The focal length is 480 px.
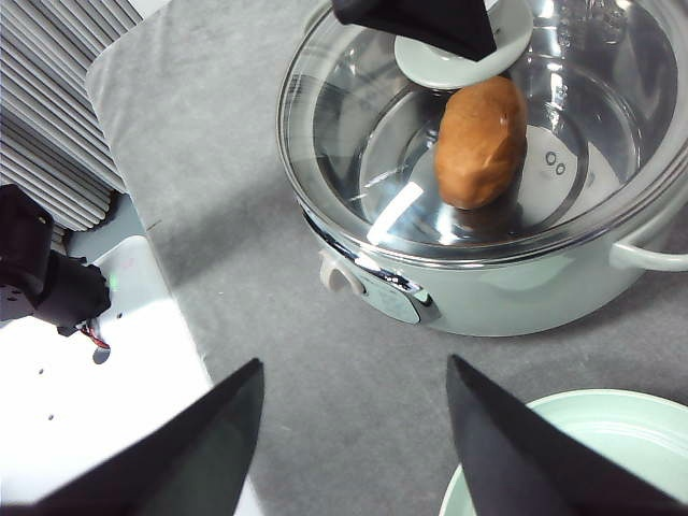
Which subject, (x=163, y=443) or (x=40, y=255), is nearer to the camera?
(x=163, y=443)

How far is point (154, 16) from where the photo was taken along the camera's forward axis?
2.168 feet

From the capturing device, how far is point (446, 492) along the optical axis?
0.32m

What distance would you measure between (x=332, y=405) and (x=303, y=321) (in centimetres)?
7.3

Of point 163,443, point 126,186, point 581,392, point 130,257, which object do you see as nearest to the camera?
point 163,443

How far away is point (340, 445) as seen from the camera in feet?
1.15

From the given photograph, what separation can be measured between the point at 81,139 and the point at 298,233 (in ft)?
4.03

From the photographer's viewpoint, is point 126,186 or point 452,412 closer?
point 452,412

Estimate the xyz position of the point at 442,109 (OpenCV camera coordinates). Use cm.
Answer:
(7.1, -11.8, 38.8)

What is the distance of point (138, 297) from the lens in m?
0.47

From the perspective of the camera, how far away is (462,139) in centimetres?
30.4

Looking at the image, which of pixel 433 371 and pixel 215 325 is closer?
pixel 433 371

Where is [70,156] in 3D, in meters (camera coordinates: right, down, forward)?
(-0.820, -0.290, 1.417)

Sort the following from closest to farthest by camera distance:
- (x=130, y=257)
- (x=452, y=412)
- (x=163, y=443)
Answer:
(x=163, y=443) < (x=452, y=412) < (x=130, y=257)

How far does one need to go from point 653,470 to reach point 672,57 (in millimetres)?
232

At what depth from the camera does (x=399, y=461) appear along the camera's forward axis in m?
0.33

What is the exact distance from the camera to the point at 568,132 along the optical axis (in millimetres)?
353

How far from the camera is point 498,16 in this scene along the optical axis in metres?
0.24

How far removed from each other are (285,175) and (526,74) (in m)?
0.23

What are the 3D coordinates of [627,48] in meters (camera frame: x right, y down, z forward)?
(0.165, -0.125, 0.294)

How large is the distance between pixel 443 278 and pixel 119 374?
1.084 feet

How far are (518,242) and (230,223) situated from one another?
0.31m

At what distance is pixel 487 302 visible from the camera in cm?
26.4
